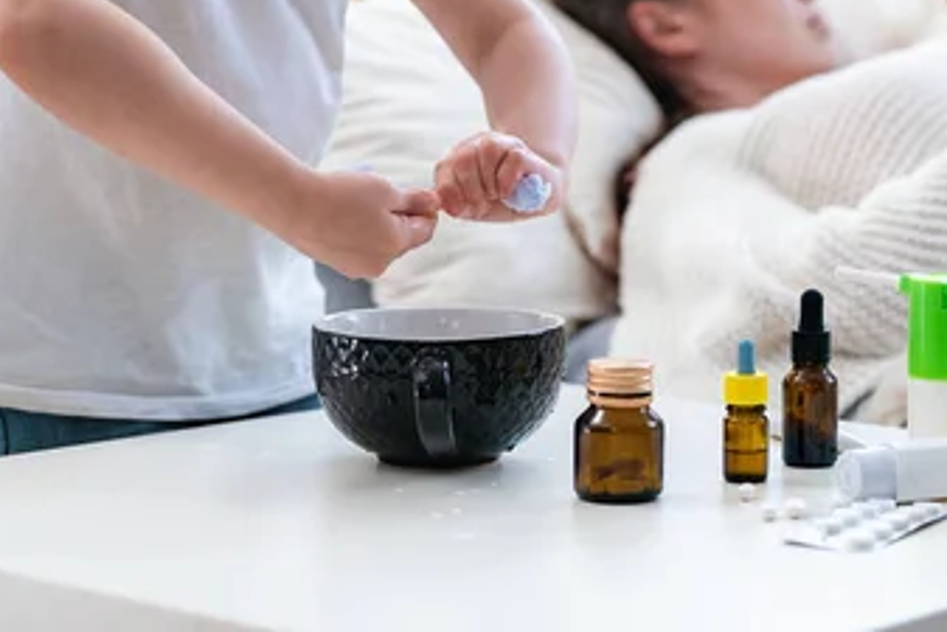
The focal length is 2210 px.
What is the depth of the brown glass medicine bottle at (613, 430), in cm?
102.1
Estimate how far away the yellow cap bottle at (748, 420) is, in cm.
107.5
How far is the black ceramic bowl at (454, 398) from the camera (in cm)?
107.2
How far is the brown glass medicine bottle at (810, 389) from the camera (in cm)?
111.7
